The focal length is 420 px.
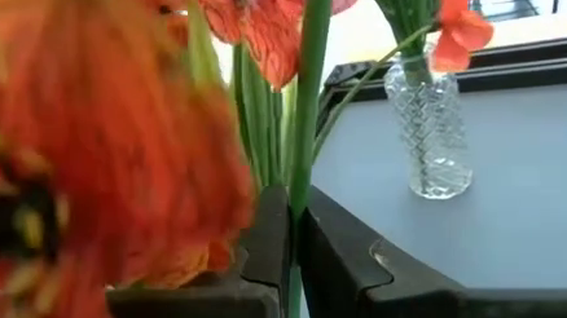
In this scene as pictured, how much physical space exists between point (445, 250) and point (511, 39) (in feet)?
1.112

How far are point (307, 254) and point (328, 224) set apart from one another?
0.010 meters

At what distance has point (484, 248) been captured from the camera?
1.064 ft

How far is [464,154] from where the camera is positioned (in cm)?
36.6

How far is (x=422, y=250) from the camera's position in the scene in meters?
0.343

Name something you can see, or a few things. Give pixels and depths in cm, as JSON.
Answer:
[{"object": "green stem", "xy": [312, 91], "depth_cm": 8.6}]

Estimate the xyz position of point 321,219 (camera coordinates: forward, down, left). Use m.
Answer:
(0.085, 0.012, -0.007)

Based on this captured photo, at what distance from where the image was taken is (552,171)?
36.0 cm

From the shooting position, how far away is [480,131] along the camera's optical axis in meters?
0.432

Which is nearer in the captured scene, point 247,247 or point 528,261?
point 247,247

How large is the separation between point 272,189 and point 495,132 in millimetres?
382

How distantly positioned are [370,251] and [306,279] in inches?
0.98

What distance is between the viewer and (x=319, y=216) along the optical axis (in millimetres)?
86

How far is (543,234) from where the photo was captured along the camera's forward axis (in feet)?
1.043

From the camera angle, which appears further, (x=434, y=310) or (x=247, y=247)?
(x=247, y=247)

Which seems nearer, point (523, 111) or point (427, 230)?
point (427, 230)

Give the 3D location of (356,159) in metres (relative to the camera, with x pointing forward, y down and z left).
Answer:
(0.463, 0.000, -0.078)

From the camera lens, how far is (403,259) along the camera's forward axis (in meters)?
0.070
